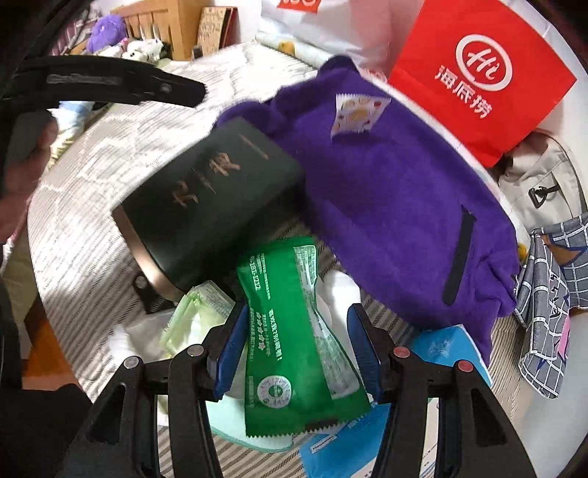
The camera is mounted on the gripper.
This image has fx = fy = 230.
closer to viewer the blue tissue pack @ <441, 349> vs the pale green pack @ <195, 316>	pale green pack
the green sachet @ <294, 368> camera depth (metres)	0.088
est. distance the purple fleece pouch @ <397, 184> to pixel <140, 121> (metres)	0.337
